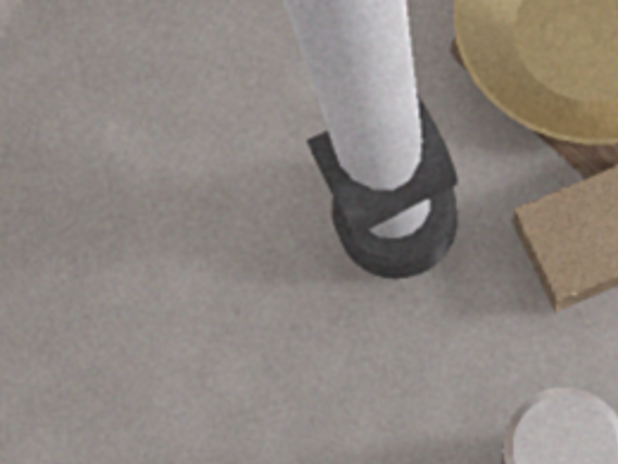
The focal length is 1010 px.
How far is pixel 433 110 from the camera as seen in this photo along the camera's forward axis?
2.044 ft

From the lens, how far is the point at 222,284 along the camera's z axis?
0.61m

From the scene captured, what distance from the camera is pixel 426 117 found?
49.1 centimetres

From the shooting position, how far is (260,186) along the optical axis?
0.63 m

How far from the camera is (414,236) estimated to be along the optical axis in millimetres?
562

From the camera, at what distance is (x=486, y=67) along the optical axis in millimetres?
605
